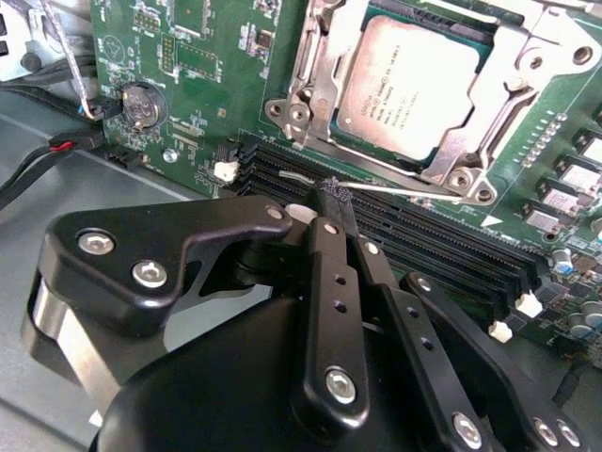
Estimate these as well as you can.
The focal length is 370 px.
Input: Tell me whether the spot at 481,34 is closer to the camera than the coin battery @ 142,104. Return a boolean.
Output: true
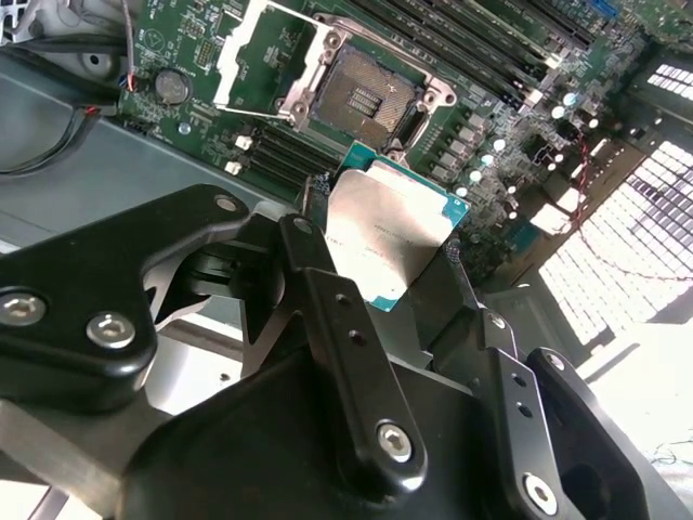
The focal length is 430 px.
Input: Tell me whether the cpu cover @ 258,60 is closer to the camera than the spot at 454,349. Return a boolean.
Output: false
